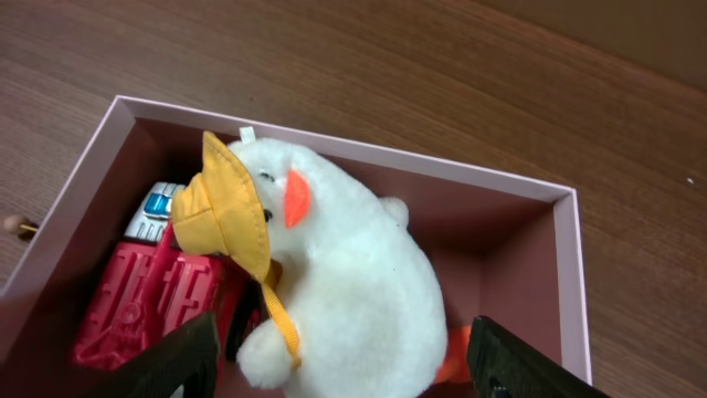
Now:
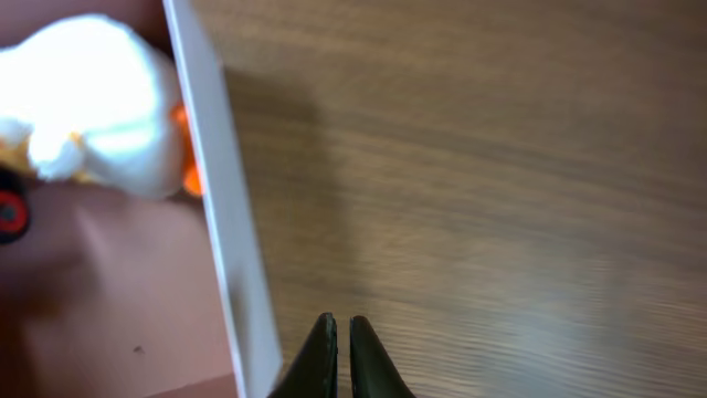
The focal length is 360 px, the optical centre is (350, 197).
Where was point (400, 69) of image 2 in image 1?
[635, 268]
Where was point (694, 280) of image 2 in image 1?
out of view
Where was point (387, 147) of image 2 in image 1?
[618, 354]
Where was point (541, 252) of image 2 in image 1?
out of view
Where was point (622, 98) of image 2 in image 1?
out of view
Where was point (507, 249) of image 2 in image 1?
out of view
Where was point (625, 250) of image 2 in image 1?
out of view
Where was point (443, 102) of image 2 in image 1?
[684, 320]
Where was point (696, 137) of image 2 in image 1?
out of view
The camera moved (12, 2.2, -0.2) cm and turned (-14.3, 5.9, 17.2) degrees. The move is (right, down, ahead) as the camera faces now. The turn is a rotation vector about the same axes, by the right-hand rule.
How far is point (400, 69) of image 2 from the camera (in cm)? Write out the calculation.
In image 1: (635, 268)
Lens distortion: small
Corrected for the turn = (635, 268) rotated by (14.3, -5.9, -17.2) degrees = (577, 100)
Parallax in x = 577 − 400 = 177 px
Pixels from centre = 577 − 350 = 227 px
Depth = (focal length × move right − pixels from centre × move ahead) ÷ parallax = (360 × 12 − 227 × (-0.2)) ÷ 177 = (4320 − (-45.4)) ÷ 177 = 4365.4 ÷ 177 = 24.7 cm
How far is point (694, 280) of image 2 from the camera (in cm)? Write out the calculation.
In image 1: out of view, so can't triangulate
Depth ≈ 23.2 cm
